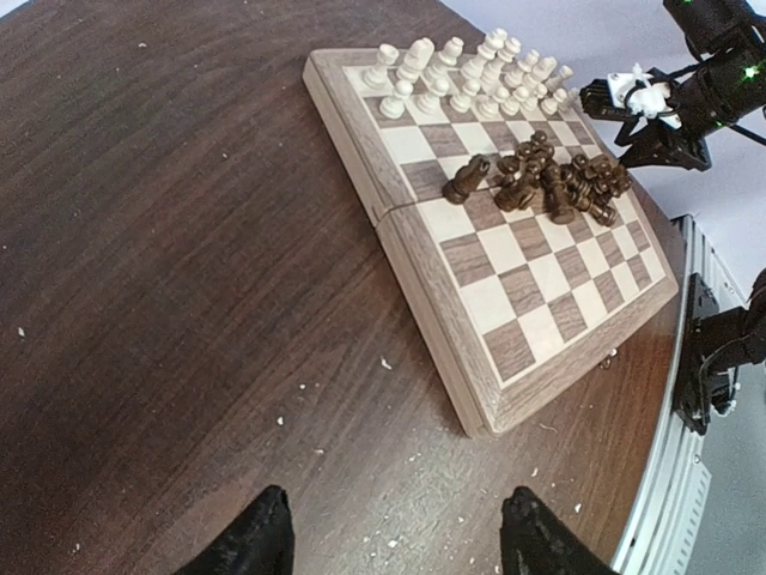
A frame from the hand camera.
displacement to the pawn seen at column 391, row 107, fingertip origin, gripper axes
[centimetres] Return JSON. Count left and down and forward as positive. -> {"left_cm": 0.5, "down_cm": -10.1, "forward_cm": 21.8}
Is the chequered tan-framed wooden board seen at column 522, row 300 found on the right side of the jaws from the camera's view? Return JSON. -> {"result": true}
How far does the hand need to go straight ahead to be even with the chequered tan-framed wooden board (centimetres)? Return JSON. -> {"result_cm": 16.3}
